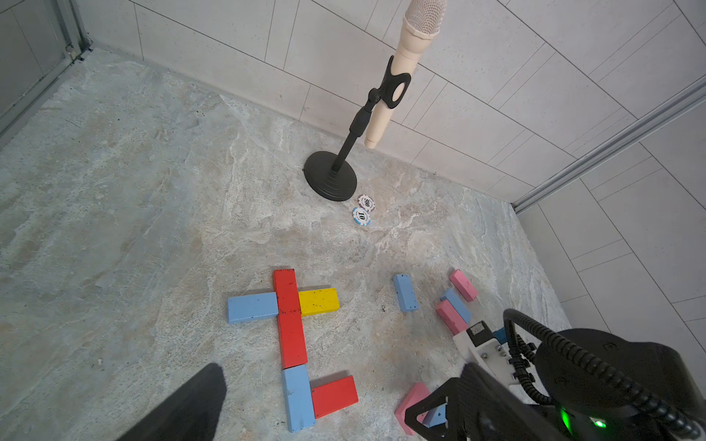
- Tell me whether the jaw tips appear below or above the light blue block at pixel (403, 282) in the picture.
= below
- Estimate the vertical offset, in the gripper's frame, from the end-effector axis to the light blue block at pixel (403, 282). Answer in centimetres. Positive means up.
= -18.9
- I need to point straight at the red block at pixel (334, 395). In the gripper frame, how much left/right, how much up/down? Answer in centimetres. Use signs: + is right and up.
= [-1.0, -22.1]
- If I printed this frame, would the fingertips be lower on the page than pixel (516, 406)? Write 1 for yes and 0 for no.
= 0
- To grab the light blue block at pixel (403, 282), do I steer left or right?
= right
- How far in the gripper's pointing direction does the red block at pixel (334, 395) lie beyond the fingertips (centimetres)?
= 12.4
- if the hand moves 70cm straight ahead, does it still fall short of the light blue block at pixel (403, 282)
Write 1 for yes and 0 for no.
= 0
